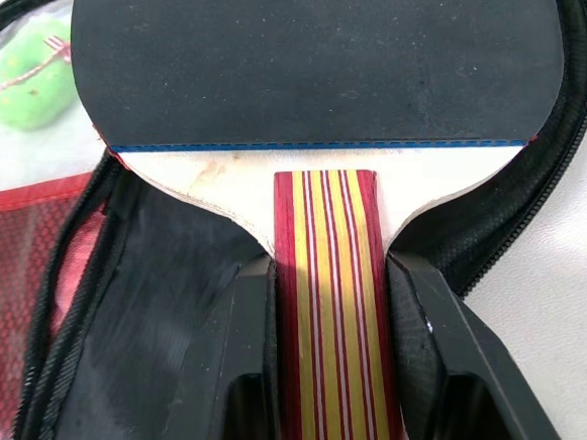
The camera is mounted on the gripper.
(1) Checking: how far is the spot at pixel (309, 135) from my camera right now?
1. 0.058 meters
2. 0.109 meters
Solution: 2
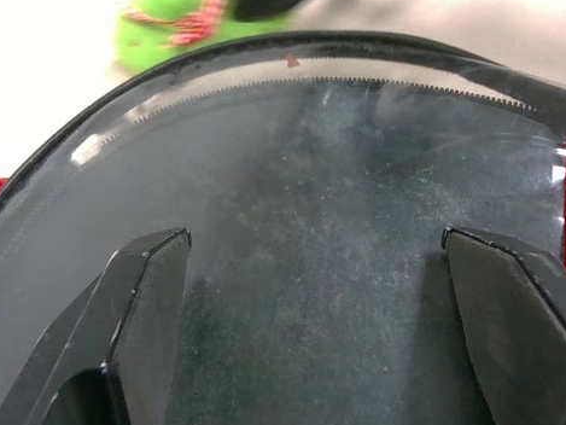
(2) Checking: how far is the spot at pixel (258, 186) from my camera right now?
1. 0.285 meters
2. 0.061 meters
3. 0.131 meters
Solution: 3
